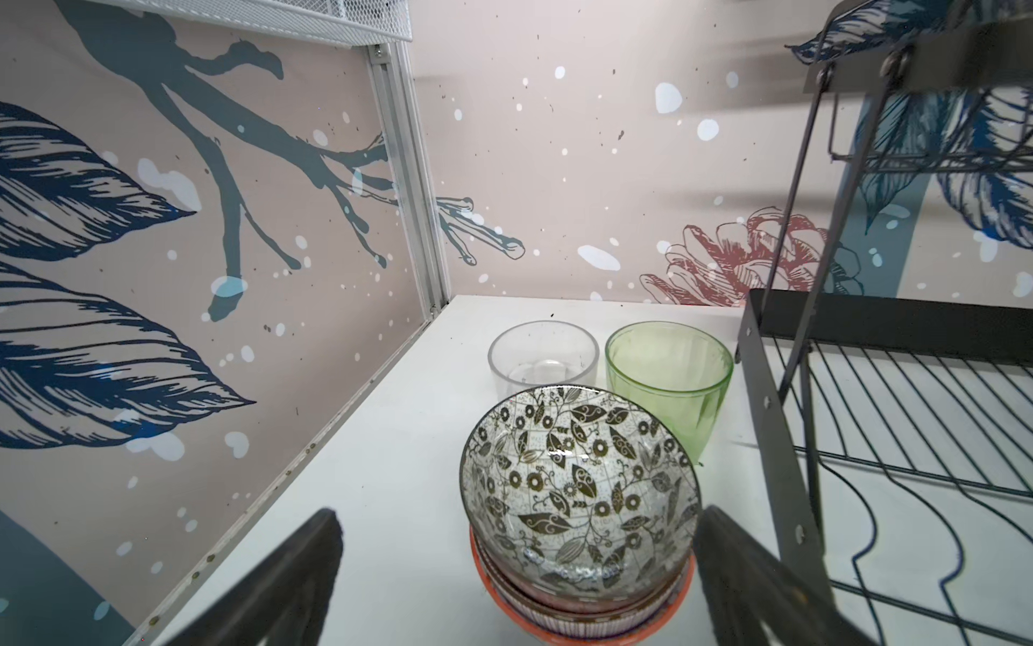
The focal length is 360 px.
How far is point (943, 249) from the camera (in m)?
0.427
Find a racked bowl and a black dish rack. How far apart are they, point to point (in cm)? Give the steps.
Racked bowl: at (579, 487), depth ≈ 22.2 cm
Black dish rack: at (891, 386), depth ≈ 30.1 cm
Offset across the image ≈ 27.7 cm
Depth offset = 30.1 − 22.2 = 7.9 cm
Straight-line distance = √(offset across the image² + depth offset²) = √(27.7² + 7.9²) = 28.8 cm
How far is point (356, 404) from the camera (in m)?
0.461
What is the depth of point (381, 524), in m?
0.265
